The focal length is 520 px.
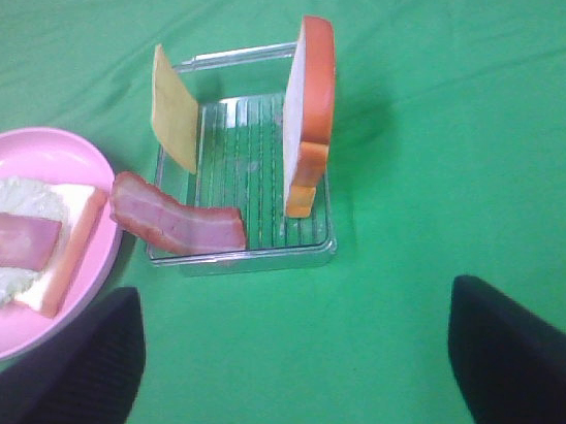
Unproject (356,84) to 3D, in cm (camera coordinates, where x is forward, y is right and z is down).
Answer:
(46.0, 6.7, -11.6)

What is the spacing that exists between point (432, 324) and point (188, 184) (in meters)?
0.225

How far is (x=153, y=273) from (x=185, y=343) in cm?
6.3

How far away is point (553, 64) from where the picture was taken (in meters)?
0.430

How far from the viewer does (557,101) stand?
0.414 m

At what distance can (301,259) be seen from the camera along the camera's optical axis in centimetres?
38.7

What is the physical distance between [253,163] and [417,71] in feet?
0.551

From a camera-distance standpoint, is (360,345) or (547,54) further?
(547,54)

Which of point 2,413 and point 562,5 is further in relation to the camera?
point 562,5

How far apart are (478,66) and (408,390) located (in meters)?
0.277

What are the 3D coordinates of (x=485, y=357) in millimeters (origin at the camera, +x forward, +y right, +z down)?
(103, 40, 28)

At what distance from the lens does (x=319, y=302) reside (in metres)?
0.377

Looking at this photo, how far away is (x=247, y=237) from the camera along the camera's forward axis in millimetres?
409

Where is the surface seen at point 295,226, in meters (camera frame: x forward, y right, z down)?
(0.404, 0.010, 0.011)

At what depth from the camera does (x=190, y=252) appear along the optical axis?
382 millimetres

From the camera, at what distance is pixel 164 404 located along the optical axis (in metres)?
0.366

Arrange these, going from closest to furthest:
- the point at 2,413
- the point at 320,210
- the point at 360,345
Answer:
the point at 2,413, the point at 360,345, the point at 320,210

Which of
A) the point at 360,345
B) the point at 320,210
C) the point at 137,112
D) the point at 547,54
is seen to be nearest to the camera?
the point at 360,345

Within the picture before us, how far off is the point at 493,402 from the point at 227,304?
30.0 centimetres

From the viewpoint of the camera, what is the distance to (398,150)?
421 millimetres

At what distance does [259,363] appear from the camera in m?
0.366

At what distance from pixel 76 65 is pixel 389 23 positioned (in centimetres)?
32.3

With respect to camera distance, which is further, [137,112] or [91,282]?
[137,112]
